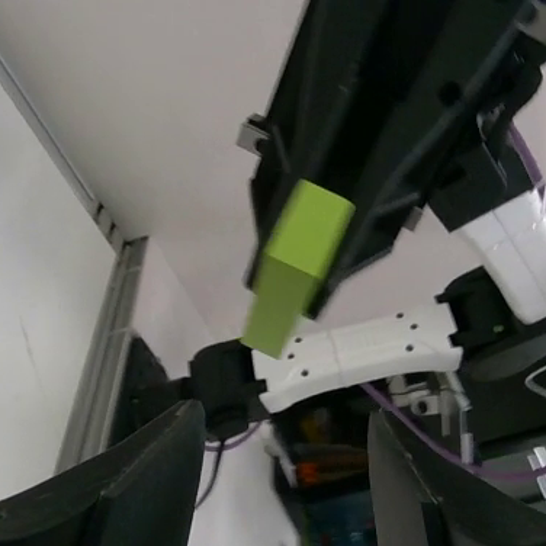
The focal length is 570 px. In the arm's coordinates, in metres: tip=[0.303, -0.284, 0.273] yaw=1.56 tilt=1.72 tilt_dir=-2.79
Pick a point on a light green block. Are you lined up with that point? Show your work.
Light green block: at (310, 231)
Where the gripper would land if lowered vertically: left of the picture
Gap right in the picture ≈ -0.040 m (measured in the arm's xy plane; from this camera angle, the point appears right of the landing spot)
Gap up in the picture ≈ 0.011 m
Picture right, in the arm's axes = (cos(yaw), sin(yaw)) = (cos(1.56), sin(1.56)) = (0.011, 1.000)
Picture up, in the arm's axes = (-sin(yaw), cos(yaw)) = (-1.000, 0.011)
Move = gap right × picture right + gap up × picture up = -0.040 × (0.011, 1.000) + 0.011 × (-1.000, 0.011) = (-0.011, -0.040) m
Goal = tip + move = (0.303, -0.284) + (-0.011, -0.040) = (0.292, -0.324) m
Distance to move = √((-0.011)² + (-0.040)²) = 0.041 m
Lined up (within 0.02 m)? 0.041 ≥ 0.02, so no
